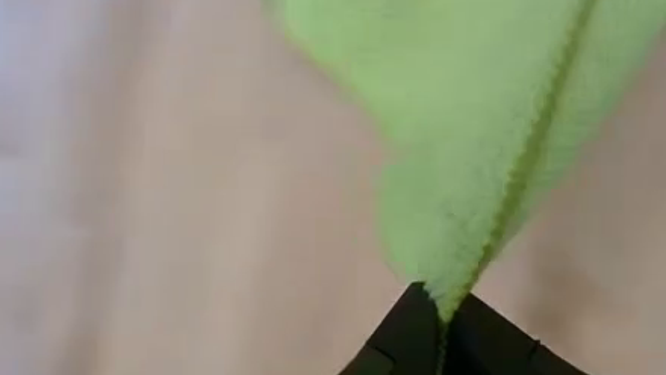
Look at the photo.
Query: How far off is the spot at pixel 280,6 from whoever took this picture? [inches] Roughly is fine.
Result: 11
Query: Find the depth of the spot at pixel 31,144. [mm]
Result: 346
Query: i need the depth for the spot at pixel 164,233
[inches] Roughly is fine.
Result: 12
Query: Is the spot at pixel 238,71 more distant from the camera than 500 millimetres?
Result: nope
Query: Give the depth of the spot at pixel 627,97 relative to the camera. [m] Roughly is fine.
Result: 0.21
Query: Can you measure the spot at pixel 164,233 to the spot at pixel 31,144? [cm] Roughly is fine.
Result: 12
